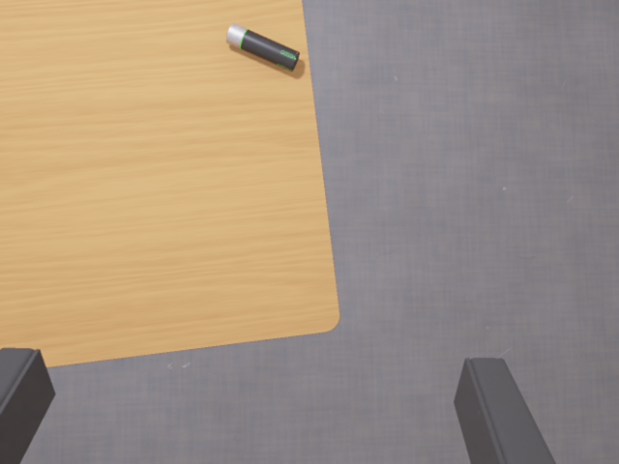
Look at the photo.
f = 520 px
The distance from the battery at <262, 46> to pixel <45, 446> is 299 mm.
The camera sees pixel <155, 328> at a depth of 347 mm.
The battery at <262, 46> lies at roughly 355 mm from the camera.
